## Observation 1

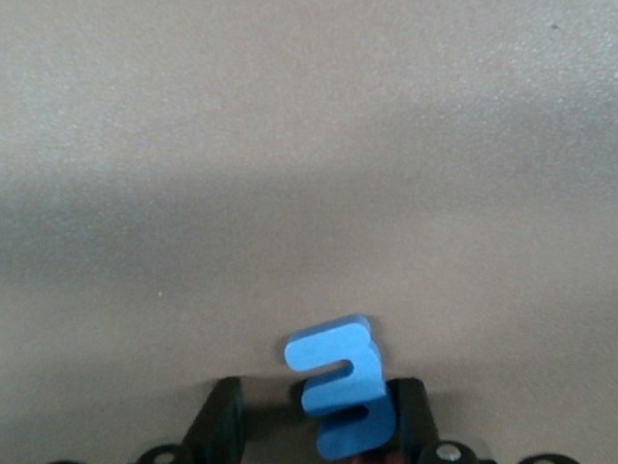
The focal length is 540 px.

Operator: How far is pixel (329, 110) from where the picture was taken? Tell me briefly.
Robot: Somewhere near 0.144 m.
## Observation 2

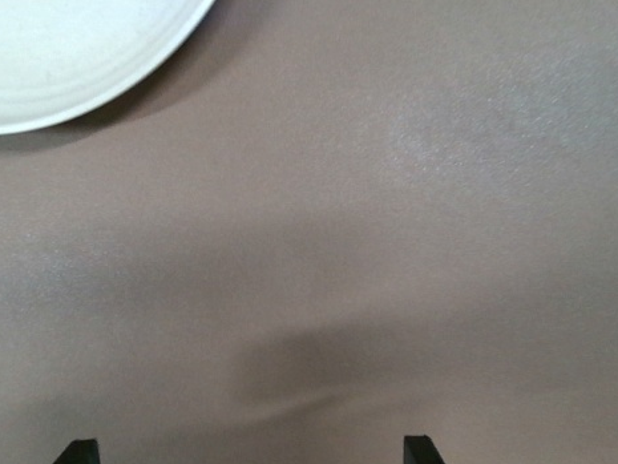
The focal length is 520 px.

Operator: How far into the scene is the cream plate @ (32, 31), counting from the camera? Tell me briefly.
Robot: I'd estimate 0.189 m.
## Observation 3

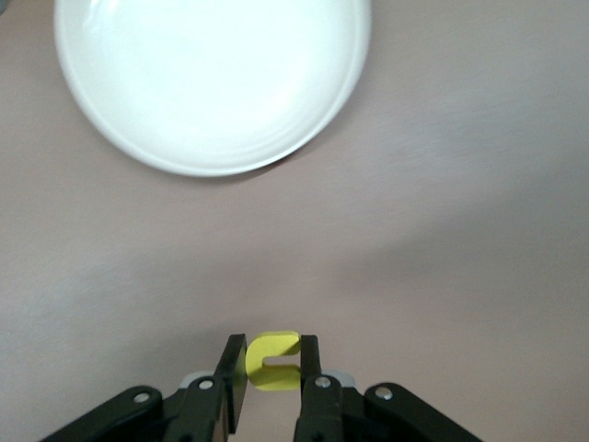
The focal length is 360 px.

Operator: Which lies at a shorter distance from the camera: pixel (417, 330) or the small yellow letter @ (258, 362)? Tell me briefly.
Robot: Closer: the small yellow letter @ (258, 362)
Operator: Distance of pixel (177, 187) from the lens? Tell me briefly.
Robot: Somewhere near 0.254 m.
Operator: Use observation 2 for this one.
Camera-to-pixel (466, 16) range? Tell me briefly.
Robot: About 0.193 m from the camera.
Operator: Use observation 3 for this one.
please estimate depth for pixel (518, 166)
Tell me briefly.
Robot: Its depth is about 0.256 m.
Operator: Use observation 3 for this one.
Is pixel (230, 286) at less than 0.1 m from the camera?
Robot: no
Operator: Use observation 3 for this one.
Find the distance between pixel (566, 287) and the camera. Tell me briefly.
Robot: About 0.258 m.
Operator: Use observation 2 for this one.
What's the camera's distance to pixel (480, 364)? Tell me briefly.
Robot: I'd estimate 0.200 m.
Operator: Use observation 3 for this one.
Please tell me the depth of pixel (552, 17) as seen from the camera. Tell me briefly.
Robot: 0.255 m from the camera.
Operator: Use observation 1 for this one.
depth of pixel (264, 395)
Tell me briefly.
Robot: That's 0.160 m.
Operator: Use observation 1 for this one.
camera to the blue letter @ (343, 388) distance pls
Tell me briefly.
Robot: Maybe 0.148 m.
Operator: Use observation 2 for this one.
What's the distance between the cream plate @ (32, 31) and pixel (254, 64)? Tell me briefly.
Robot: approx 0.083 m
